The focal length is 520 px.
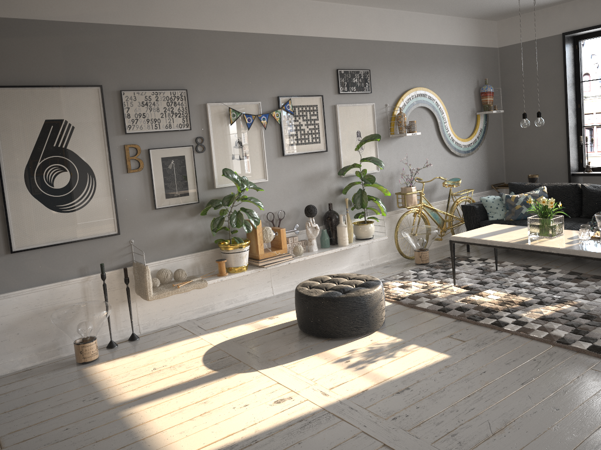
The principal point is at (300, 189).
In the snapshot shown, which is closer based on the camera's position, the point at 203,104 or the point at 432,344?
the point at 432,344

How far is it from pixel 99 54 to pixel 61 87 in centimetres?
42

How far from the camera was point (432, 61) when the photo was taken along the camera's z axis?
6.66 m

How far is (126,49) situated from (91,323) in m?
2.23

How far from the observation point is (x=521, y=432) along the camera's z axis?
2557 millimetres

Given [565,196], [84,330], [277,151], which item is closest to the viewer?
[84,330]

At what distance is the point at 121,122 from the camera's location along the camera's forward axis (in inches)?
171

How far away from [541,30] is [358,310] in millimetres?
5145

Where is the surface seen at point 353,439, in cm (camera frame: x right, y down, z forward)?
(27, 127, 263)

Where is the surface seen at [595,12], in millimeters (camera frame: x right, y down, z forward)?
(3634, -2184, 6399)

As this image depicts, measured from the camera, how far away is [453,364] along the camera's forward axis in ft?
11.1

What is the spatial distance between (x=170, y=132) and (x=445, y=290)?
9.57 ft

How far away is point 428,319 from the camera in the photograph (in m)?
4.22

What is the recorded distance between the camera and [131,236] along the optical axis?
174 inches

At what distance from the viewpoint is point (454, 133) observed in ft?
22.6

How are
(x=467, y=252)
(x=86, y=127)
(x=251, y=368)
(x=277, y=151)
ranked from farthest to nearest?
(x=467, y=252), (x=277, y=151), (x=86, y=127), (x=251, y=368)

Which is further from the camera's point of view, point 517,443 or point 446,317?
point 446,317

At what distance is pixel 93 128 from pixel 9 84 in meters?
0.66

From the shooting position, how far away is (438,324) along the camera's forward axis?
4.09m

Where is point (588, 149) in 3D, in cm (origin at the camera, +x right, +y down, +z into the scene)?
(2023, -284, 3641)

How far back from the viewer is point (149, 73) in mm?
4479

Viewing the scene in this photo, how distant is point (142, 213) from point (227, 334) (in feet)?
4.13

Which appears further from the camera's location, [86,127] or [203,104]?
[203,104]
